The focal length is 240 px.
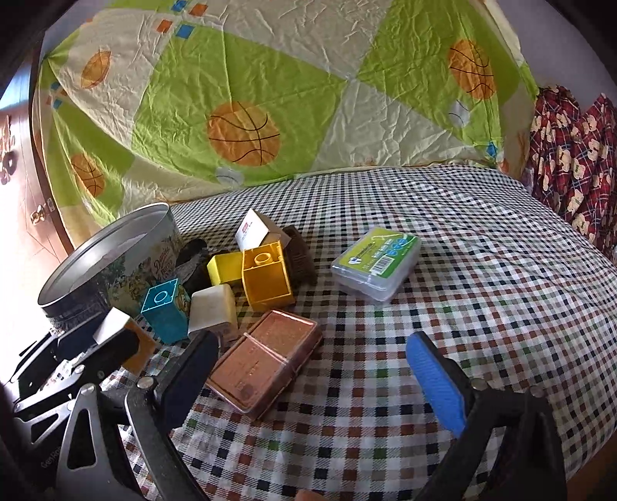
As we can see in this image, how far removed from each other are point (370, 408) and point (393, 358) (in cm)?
3.5

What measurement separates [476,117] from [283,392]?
619 mm

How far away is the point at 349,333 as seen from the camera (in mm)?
155

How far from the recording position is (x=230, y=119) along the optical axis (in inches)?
15.86

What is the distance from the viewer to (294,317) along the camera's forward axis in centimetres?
15.4

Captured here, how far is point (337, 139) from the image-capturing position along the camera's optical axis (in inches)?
17.34

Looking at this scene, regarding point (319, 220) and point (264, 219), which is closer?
point (264, 219)

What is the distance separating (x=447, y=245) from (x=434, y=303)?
0.301ft

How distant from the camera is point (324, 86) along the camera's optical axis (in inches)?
14.53

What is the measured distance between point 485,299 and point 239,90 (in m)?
0.52

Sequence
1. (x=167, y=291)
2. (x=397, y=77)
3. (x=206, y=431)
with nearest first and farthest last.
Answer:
(x=206, y=431) → (x=167, y=291) → (x=397, y=77)

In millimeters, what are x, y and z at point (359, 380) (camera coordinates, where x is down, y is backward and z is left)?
(67, -125, -28)

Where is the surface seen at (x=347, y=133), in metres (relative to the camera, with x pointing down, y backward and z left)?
(-0.273, -0.431, -0.075)

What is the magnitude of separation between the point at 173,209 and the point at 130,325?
0.50 meters

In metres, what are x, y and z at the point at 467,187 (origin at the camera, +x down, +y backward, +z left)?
(-0.142, -0.347, -0.284)

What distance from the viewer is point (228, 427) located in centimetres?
10.7

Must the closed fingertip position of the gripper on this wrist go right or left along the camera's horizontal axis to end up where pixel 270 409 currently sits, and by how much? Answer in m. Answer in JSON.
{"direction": "left", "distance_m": 0.024}

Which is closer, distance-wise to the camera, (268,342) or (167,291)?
(268,342)

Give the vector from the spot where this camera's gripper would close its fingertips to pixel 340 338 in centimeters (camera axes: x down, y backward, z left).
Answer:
(1.2, -2.4, -1.9)

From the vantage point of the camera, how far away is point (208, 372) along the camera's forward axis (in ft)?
0.31

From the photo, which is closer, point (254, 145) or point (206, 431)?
point (206, 431)

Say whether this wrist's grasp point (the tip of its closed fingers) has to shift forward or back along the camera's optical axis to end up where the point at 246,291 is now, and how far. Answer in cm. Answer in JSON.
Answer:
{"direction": "forward", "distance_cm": 3.0}

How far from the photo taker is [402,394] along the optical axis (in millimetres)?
112

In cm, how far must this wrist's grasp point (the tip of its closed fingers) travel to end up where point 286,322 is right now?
2.9

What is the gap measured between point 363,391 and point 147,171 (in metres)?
0.65

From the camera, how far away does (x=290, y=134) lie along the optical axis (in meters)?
0.43

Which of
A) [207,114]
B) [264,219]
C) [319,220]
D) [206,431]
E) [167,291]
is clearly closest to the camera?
[206,431]
